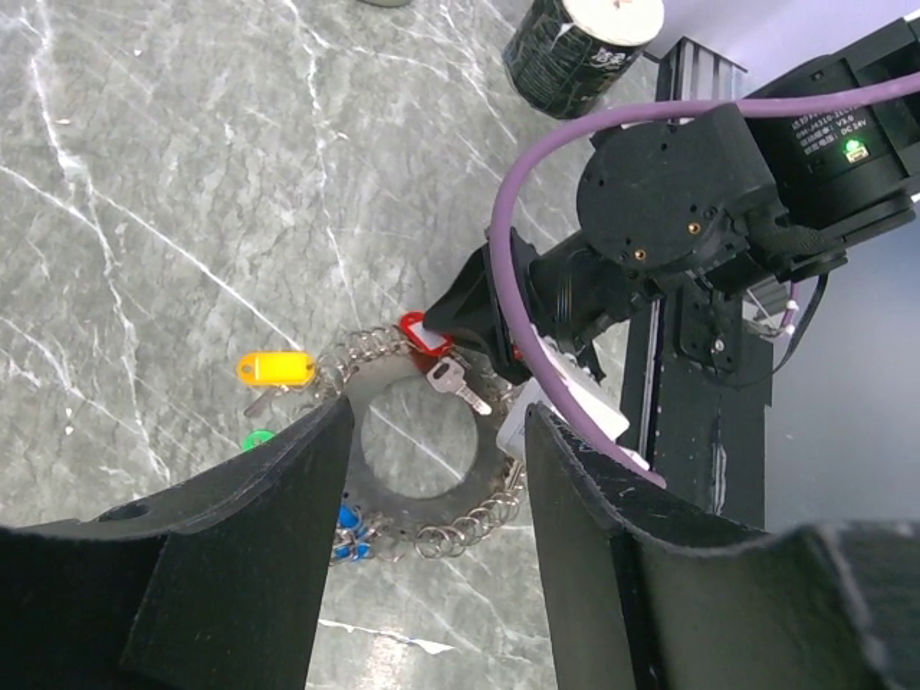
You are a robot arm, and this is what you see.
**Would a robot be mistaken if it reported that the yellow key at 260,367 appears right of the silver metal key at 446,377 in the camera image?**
Yes

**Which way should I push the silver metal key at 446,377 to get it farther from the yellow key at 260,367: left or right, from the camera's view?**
Right

